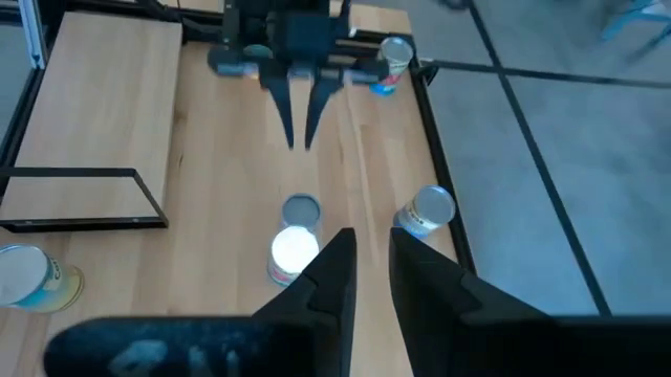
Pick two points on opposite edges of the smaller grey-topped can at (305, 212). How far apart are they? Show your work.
Physical size ~ 6.6 cm
Opposite edges: (282, 208), (321, 215)
Size in the image = sqrt((321 - 282)**2 + (215 - 208)**2) = 40 px
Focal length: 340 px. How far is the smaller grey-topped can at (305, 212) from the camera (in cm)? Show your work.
Distance = focal length * physical size / size in the image = 340 * 6.6 / 40 = 56.1 cm
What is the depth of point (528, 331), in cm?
4.2
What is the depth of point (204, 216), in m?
0.552
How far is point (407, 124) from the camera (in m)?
0.736
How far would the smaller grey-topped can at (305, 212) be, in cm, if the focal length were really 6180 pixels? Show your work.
Distance = focal length * physical size / size in the image = 6180 * 6.6 / 40 = 1019.7 cm
